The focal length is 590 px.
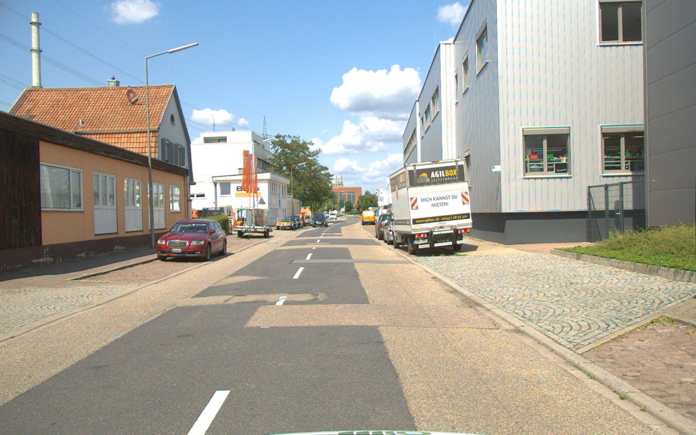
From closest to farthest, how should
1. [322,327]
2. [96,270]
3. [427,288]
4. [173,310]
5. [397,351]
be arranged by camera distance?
[397,351]
[322,327]
[173,310]
[427,288]
[96,270]

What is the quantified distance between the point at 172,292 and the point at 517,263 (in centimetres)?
900

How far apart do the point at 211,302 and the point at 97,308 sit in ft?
7.32

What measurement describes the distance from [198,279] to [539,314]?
927 centimetres

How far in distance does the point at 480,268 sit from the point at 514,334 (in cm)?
786

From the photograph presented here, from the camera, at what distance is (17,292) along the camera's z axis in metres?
13.0

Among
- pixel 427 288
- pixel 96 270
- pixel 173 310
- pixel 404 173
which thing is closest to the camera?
pixel 173 310

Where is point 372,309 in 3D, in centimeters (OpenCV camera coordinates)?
(30, 147, 945)

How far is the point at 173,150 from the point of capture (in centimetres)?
4184

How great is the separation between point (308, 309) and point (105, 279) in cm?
807

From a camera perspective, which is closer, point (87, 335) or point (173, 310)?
point (87, 335)

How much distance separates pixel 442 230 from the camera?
21.3m

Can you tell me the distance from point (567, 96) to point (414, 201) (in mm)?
7424

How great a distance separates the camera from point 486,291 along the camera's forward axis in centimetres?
1136

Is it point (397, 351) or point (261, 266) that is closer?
point (397, 351)

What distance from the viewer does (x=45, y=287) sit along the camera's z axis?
45.1 ft

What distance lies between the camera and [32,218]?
54.8 ft

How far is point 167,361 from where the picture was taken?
247 inches

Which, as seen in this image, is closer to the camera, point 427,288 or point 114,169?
point 427,288

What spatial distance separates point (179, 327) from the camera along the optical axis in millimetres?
8307

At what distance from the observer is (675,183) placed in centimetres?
1607

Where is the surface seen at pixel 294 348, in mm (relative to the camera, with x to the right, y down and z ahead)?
(-673, 1456, 6640)

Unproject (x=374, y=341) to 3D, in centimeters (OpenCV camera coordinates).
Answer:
(25, 144, 693)
